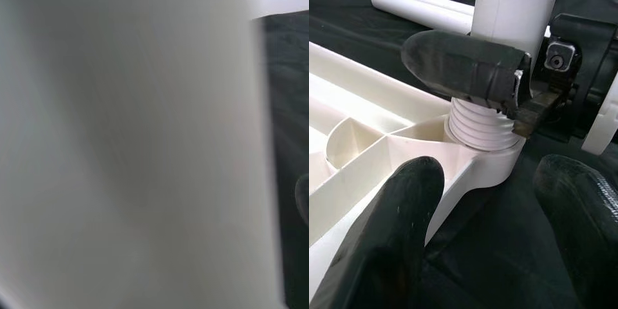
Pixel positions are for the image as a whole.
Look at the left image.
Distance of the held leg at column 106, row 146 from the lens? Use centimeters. 6.4cm
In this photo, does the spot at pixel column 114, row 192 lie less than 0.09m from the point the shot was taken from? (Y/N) Y
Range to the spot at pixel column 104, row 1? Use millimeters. 54mm
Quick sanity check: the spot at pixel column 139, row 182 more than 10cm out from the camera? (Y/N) N
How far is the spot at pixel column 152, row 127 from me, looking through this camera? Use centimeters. 6.1cm
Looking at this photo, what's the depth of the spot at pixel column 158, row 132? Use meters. 0.061m
